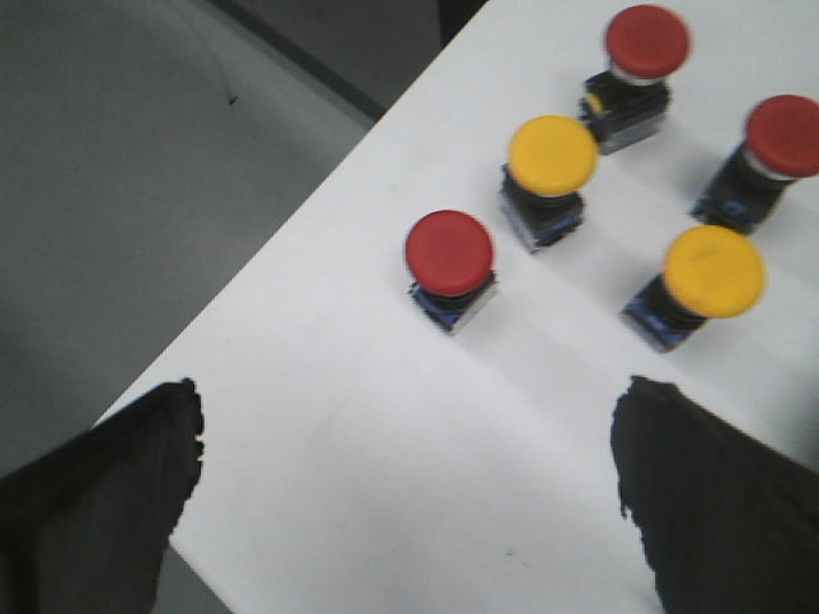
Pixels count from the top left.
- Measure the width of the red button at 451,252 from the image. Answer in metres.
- 0.036 m.
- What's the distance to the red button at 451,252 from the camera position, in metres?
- 0.261 m.
